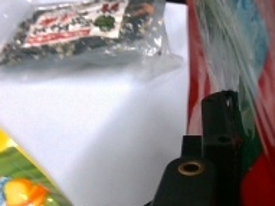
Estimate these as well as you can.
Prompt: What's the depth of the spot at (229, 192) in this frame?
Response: 7.9 cm

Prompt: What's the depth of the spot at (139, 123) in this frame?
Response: 31.0 cm

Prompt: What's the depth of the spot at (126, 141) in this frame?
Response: 29.5 cm

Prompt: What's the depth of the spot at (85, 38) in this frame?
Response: 37.3 cm

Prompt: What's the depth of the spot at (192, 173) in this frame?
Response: 7.2 cm

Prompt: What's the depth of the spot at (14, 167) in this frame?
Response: 27.0 cm

